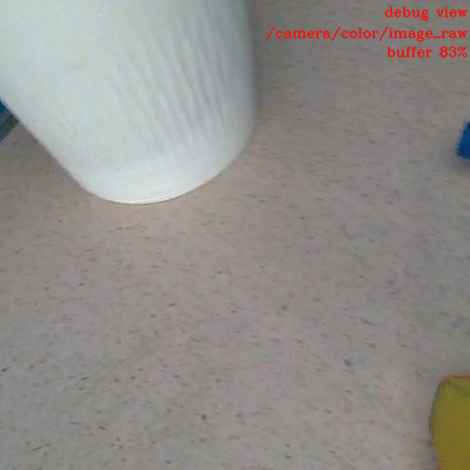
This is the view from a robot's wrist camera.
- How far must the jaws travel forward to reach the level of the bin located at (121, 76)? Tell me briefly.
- 28.5 cm forward.
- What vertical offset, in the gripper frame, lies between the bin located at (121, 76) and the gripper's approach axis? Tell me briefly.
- It's 0.9 cm up.
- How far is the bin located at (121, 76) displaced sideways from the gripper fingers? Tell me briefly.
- Something like 5.6 cm left.
